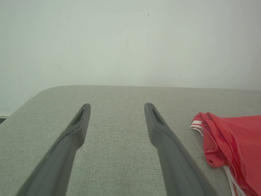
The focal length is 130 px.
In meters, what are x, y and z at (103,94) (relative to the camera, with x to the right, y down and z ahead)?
(-0.085, -0.010, 0.418)

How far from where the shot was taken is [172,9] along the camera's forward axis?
0.562 m

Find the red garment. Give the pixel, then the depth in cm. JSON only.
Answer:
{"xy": [248, 147], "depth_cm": 22.6}

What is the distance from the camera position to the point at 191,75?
2.291ft

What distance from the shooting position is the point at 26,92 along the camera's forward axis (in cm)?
67.7

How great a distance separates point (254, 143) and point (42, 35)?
0.779 meters

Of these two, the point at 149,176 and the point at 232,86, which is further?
the point at 232,86

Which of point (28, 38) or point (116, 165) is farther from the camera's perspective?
point (28, 38)

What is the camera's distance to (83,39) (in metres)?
0.586

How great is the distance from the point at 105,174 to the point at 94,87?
332mm

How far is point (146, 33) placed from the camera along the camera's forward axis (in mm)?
596

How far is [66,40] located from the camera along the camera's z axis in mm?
581

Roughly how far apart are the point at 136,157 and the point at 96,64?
52.2 cm

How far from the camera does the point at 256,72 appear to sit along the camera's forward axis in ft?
2.322

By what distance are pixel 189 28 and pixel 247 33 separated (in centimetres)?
26.5

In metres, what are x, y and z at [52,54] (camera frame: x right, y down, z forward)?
(-0.373, -0.209, 0.603)

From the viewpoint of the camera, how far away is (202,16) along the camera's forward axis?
22.84 inches

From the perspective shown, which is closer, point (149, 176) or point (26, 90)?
point (149, 176)
